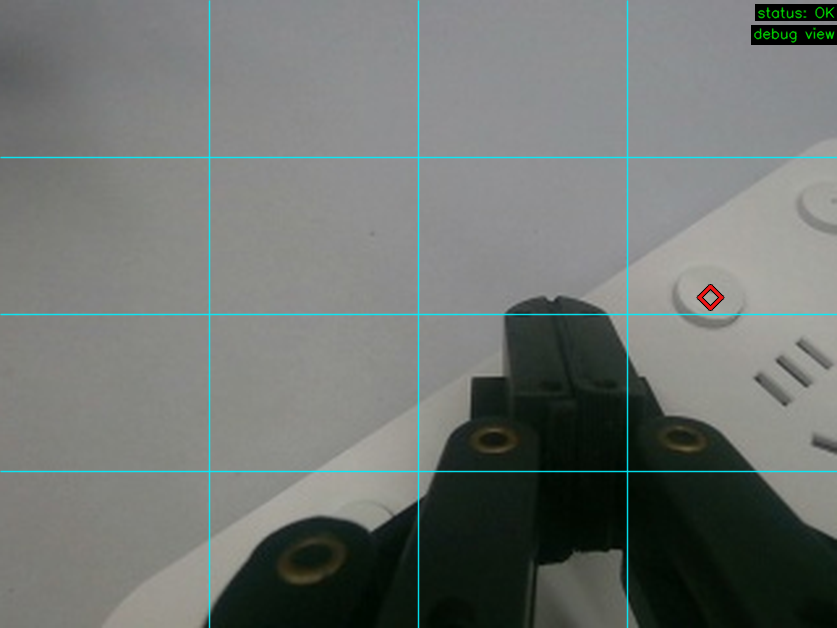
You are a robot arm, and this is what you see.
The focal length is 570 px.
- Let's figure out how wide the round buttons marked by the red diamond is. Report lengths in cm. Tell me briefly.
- 1.4 centimetres or so.
